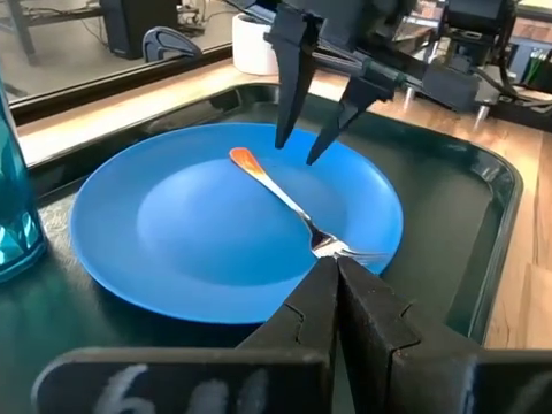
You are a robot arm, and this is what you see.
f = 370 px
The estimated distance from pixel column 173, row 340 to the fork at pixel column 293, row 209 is 146 millimeters.
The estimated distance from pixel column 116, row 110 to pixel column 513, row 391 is 509 millimeters.
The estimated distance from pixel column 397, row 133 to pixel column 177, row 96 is 298 millimeters.
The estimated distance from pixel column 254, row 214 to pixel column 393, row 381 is 259 millimeters.
